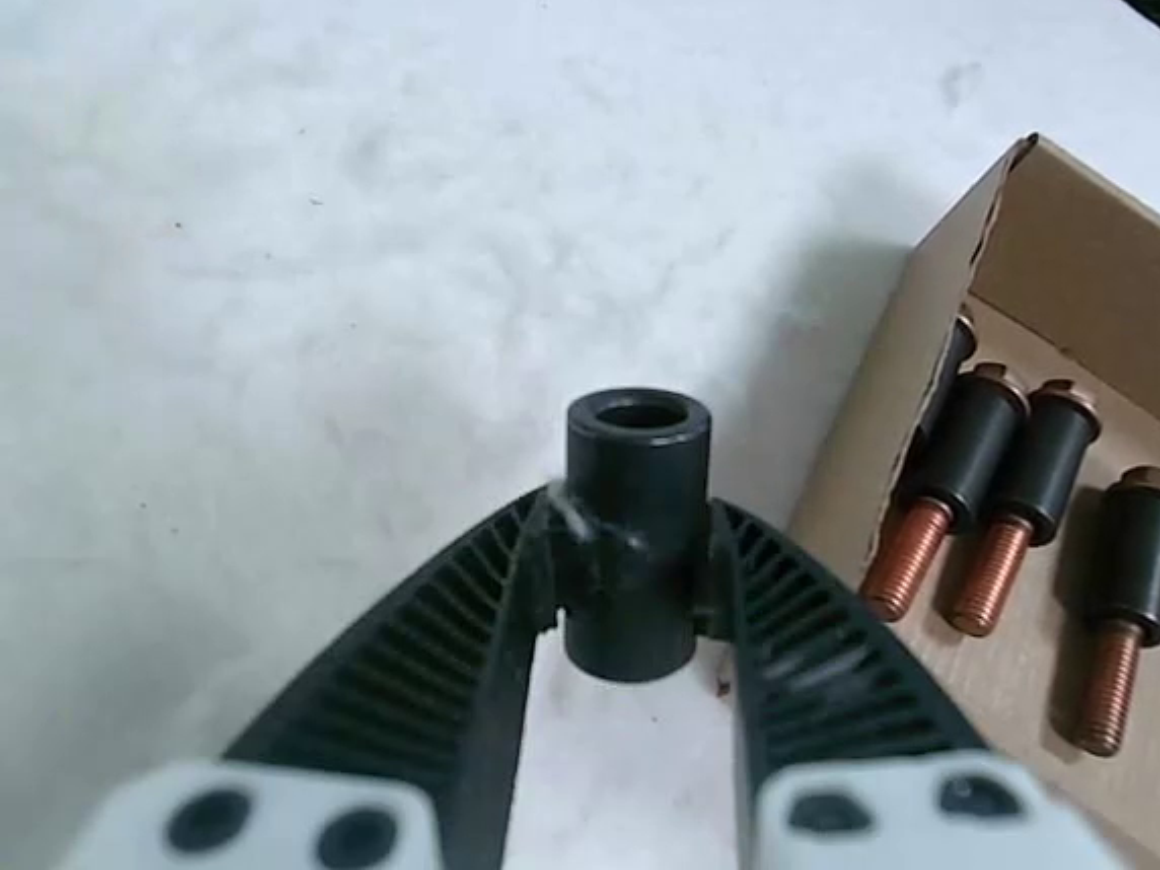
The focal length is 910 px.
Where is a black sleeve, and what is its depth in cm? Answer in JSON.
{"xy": [635, 485], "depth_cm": 12.2}
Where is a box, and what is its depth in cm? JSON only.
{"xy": [1136, 293], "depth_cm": 23.0}
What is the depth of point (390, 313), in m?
0.193
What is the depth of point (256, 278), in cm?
18.6
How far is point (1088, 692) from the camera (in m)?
0.200
